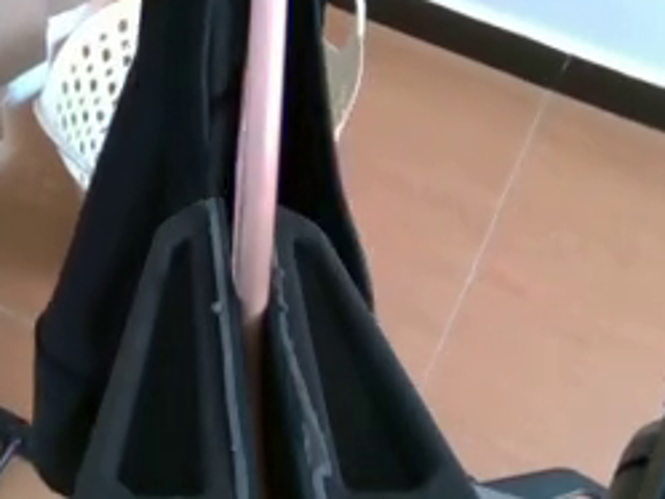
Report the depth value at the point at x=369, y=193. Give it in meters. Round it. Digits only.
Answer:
1.5
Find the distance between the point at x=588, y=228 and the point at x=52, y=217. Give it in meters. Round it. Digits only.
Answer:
0.9
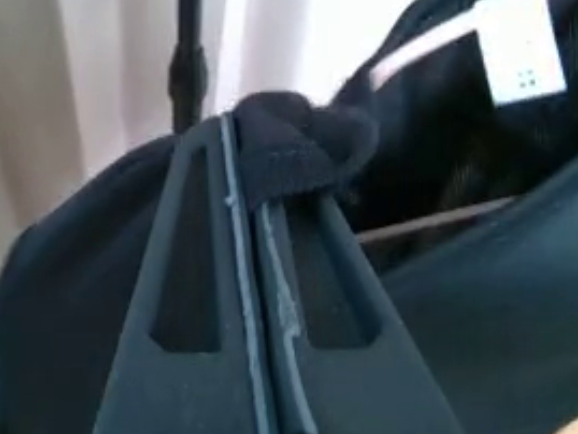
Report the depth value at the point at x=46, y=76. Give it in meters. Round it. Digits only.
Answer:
0.8
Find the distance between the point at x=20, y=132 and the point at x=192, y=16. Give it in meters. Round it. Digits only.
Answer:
0.4
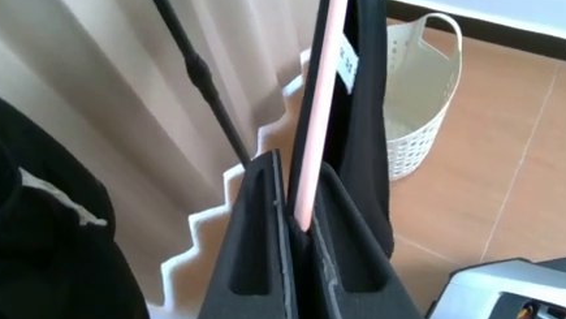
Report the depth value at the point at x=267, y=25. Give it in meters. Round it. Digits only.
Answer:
1.3
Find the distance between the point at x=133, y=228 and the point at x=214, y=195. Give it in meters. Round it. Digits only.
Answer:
0.3
